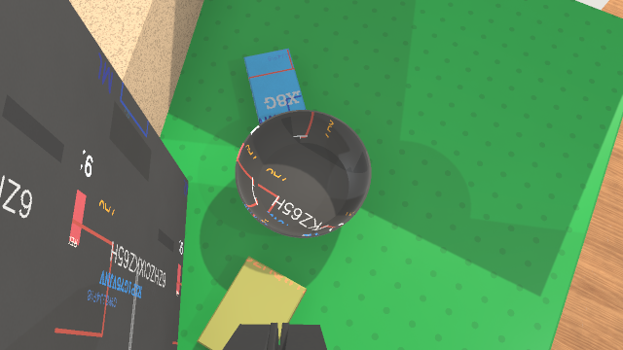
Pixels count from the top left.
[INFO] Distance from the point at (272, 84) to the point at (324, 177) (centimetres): 7.4 centimetres
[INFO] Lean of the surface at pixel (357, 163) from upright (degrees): 26°
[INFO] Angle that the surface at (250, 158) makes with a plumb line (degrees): 25°
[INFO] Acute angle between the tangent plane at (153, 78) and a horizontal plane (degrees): 90°
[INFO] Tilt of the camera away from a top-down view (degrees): 21°
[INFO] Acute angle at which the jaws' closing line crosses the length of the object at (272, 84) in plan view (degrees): 75°
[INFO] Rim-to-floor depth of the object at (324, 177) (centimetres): 2.5 centimetres
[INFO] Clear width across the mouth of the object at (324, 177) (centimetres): 8.0 centimetres
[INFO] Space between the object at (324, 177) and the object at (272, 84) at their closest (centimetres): 0.4 centimetres
